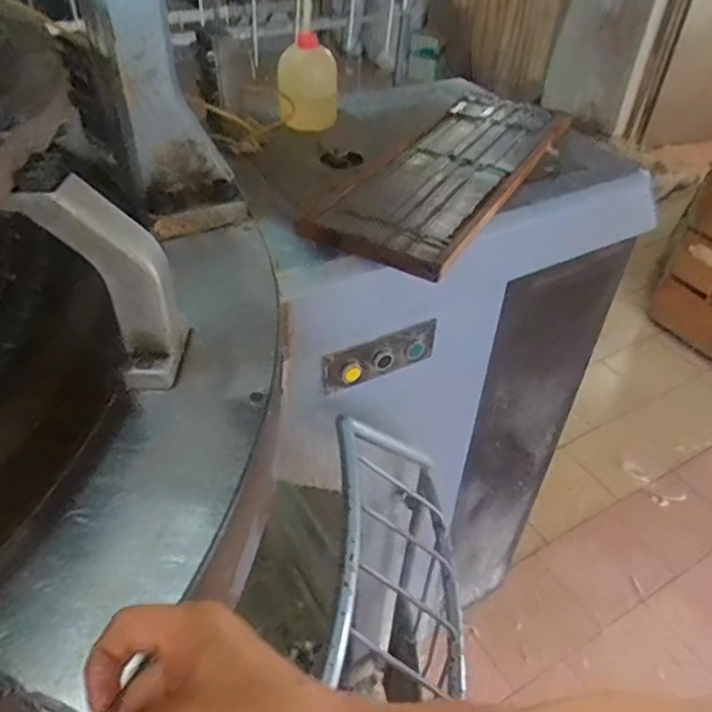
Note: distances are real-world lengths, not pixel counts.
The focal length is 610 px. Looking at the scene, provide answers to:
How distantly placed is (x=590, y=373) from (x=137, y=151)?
2155 mm

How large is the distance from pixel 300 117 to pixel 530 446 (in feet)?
2.425

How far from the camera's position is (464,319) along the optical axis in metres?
0.949

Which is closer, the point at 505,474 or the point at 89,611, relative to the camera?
the point at 89,611

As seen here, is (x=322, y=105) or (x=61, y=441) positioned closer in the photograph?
(x=61, y=441)

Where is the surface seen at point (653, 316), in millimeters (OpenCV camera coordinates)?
(1304, -172, 2687)

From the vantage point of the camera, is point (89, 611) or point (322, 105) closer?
point (89, 611)

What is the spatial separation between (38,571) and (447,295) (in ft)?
2.249

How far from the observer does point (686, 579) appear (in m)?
1.767

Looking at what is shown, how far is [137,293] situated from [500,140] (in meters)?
0.583

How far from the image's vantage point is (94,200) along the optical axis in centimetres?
43.0

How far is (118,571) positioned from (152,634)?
8.9cm

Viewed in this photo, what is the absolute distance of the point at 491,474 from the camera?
1.197 meters

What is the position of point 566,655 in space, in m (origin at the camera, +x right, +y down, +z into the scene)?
(0.538, 0.766, 1.570)

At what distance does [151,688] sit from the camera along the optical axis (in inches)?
11.75

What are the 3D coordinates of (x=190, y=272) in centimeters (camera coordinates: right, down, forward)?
(-16.5, -8.3, 61.0)

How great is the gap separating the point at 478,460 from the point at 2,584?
35.53 inches

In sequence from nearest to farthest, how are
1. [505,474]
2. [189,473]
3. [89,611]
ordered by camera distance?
[89,611] < [189,473] < [505,474]

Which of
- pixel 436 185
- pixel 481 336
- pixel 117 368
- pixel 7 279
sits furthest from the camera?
pixel 481 336

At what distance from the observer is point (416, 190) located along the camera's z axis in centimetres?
75.0

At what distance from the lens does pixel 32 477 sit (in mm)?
425

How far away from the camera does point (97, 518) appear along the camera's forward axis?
0.402 m

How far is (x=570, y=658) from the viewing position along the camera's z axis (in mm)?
1569
